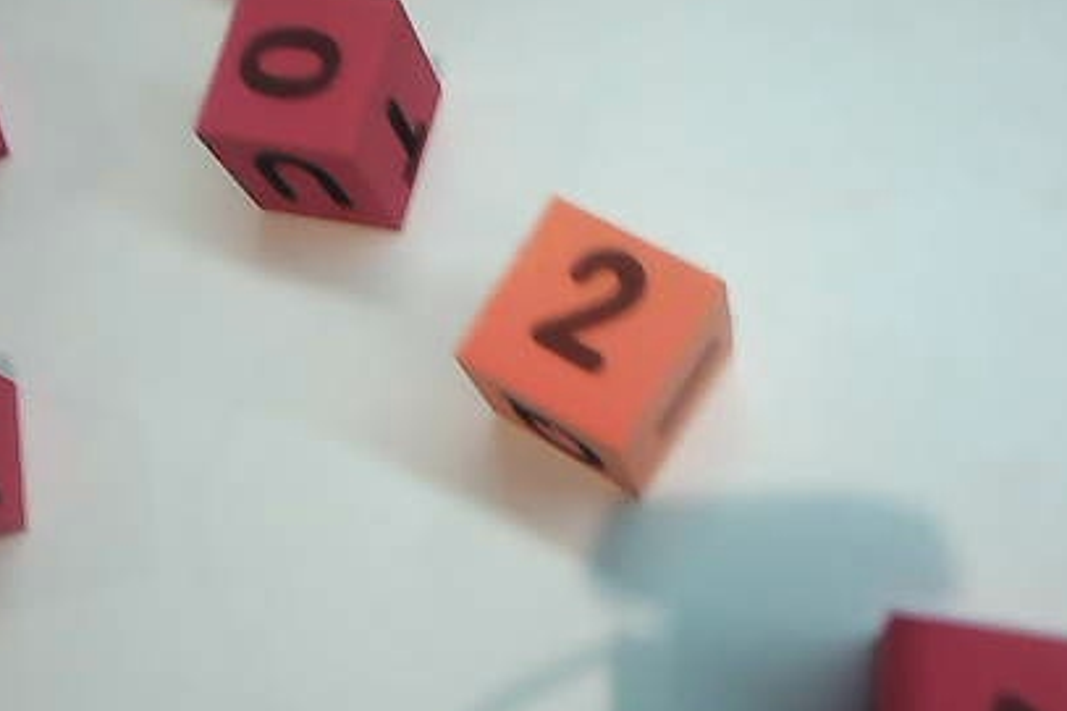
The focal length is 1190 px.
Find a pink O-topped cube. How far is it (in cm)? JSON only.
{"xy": [323, 85], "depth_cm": 33.9}
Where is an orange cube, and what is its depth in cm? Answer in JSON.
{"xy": [599, 339], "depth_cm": 29.6}
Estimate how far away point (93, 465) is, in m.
0.380
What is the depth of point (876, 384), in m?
0.326
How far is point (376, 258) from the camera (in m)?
0.376
